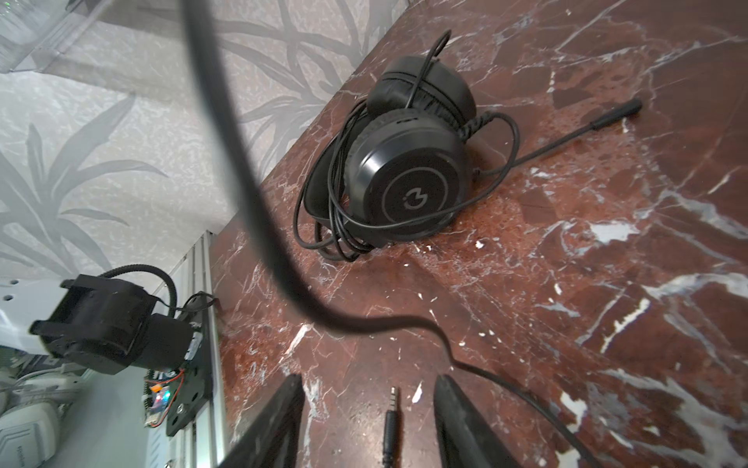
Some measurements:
Based on the wrist camera, what up or down move of the end effector aligns it with the headset near (396, 164) in cm? No need to be exact. Spell it out.
Answer: Up by five centimetres
Is the headset near (396, 164) located at the right of the gripper, in this picture? Yes or no?
Answer: Yes
Is the headset near (396, 164) beyond where the jaws end up after a 20 centimetres advance along their pointing direction? Yes or no?
Answer: No
